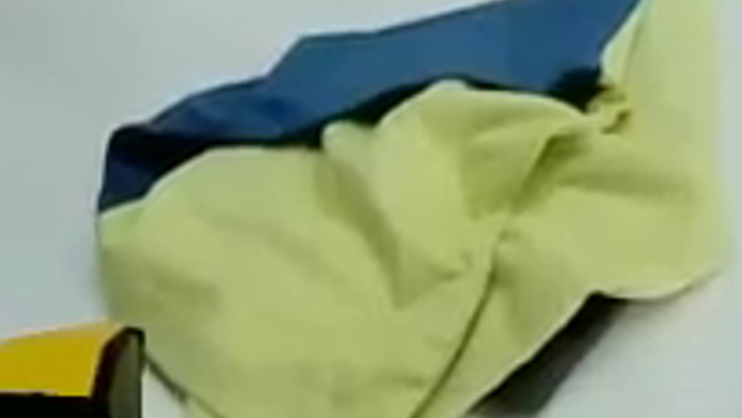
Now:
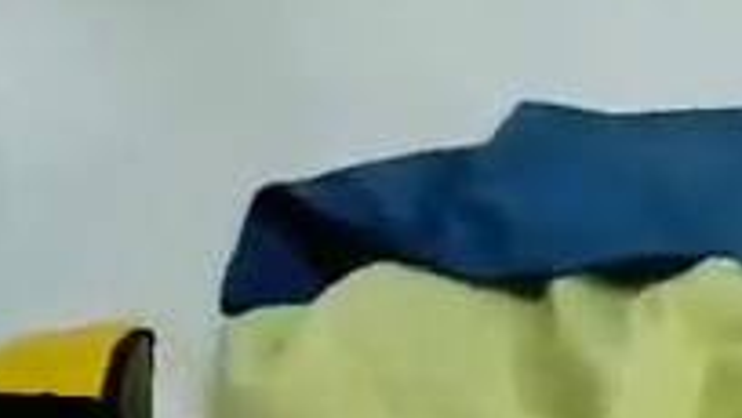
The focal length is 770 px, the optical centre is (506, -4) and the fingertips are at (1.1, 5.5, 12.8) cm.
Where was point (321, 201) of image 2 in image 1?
[157, 126]
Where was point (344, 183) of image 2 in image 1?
[173, 112]
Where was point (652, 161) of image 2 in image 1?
[404, 48]
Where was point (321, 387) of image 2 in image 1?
[168, 232]
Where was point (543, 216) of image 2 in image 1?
[319, 95]
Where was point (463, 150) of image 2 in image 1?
[259, 78]
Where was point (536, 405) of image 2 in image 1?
[331, 210]
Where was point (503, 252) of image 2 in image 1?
[287, 119]
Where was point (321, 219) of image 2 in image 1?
[157, 137]
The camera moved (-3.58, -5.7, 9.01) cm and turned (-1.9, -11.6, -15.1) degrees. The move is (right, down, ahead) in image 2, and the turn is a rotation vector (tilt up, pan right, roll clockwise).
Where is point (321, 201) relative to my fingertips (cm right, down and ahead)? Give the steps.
In image 1: (157, 126)
Lens distortion: significant, but it mostly cancels in the depth
Corrected for the turn = (157, 126) rotated by (1.9, 11.6, 15.1) degrees = (314, 23)
Disparity in y = 23 - 201 = -178 px
Pixels from centre = 23 - (-4) = 27 px
Depth = (focal length * move down - pixels from centre * move ahead) / disparity = (770 * (-5.7) - 27 * 9.01) / (-178) = (-4389 - 243.27) / (-178) = -4632.27 / (-178) = 26.0 cm
Right of the camera: about -6.5 cm
Down from the camera: about 7.3 cm
Offset = (right, down, depth) - fingertips = (-6.5, 7.3, 26.0) - (1.1, 5.5, 12.8) = (-7.6, 1.8, 13.2) cm
Would closing now pinch that exact spot? no
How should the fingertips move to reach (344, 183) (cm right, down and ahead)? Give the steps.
In image 1: (173, 112)
Lens distortion: significant, but it mostly cancels in the depth
Corrected for the turn = (173, 112) rotated by (1.9, 11.6, 15.1) degrees = (331, 15)
Disparity in y = 15 - 183 = -168 px
Pixels from centre = 15 - (-4) = 19 px
Depth = (focal length * move down - pixels from centre * move ahead) / disparity = (770 * (-5.7) - 19 * 9.01) / (-168) = (-4389 - 171.19) / (-168) = -4560.19 / (-168) = 27.1 cm
Right of the camera: about -5.9 cm
Down from the camera: about 6.8 cm
Offset = (right, down, depth) - fingertips = (-5.9, 6.8, 27.1) - (1.1, 5.5, 12.8) = (-7.0, 1.3, 14.3) cm
Would closing now pinch that exact spot? no
